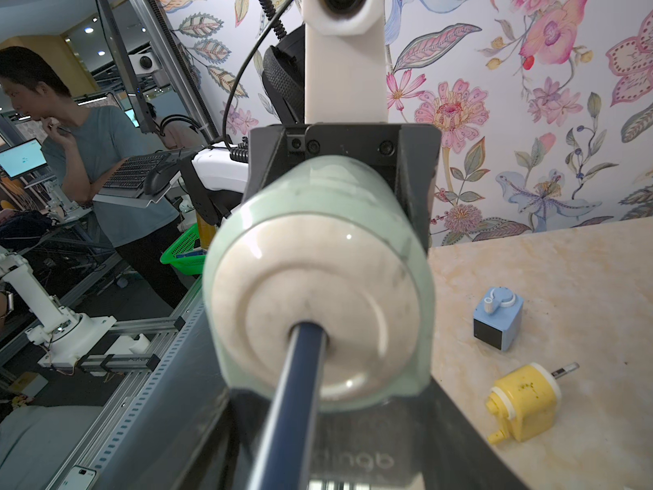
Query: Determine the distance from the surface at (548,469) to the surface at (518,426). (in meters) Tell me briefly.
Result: About 0.056 meters.
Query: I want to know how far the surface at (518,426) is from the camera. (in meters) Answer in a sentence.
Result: The surface at (518,426) sits about 0.355 meters away.
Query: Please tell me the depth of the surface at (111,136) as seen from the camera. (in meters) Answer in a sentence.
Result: Its depth is about 1.213 meters.
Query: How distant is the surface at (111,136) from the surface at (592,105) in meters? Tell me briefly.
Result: About 1.658 meters apart.
